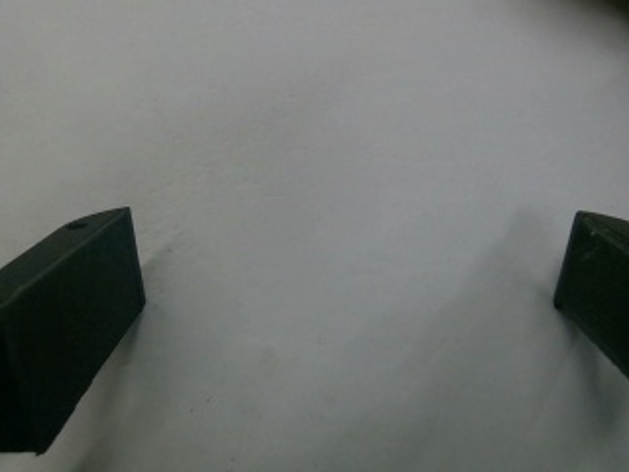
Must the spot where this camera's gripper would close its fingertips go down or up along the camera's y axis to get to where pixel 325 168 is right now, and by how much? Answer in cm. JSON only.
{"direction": "up", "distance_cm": 2.0}

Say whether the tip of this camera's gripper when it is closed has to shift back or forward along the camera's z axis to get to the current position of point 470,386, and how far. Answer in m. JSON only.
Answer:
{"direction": "back", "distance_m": 0.022}

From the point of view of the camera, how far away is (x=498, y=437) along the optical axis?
8.6 centimetres

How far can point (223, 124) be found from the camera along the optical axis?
11.8 centimetres

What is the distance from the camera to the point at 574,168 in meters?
0.113

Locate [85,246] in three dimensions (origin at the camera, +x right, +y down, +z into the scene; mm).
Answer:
(-37, 2, 70)

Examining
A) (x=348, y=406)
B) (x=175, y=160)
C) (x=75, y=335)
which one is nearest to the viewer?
(x=75, y=335)

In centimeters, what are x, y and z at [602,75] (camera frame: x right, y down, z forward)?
(8.8, -4.9, 12.8)

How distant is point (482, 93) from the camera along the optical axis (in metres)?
0.124

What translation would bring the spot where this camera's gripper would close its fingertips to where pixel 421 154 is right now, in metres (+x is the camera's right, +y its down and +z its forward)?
(0.017, -0.024, 0.003)

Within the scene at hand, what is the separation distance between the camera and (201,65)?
0.127 metres

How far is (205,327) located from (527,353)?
71 mm

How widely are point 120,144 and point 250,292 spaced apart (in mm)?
55

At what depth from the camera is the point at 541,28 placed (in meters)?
0.136

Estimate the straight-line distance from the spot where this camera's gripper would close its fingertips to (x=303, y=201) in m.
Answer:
0.018

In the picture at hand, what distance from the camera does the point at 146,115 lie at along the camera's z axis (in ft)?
0.391

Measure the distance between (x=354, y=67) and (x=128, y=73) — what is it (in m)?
0.066

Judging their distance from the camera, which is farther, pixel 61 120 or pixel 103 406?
pixel 61 120

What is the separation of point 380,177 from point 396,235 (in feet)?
0.054

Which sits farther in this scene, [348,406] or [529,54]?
[529,54]

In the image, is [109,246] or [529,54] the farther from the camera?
[529,54]

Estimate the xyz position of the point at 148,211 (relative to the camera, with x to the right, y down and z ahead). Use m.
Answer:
(-0.041, -0.006, 0.107)

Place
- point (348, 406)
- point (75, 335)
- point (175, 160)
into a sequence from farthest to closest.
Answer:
point (175, 160)
point (348, 406)
point (75, 335)

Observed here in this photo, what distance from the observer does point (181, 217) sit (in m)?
0.106

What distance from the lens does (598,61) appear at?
5.11 inches

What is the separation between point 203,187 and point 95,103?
4.3cm

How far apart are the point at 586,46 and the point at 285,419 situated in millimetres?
142
